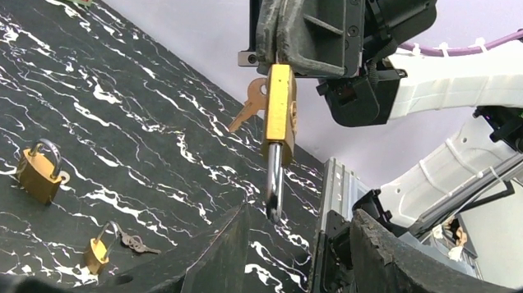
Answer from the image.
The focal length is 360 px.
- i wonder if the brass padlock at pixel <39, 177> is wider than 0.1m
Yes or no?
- No.
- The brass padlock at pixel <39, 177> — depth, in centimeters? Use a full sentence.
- The z-distance from the camera to the brass padlock at pixel <39, 177> is 36.0cm.
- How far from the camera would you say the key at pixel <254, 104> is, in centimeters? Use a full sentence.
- The key at pixel <254, 104> sits 17.0cm from the camera.
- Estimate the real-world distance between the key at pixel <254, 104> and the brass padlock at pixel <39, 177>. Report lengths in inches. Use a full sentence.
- The direct distance between the key at pixel <254, 104> and the brass padlock at pixel <39, 177> works out to 12.4in.
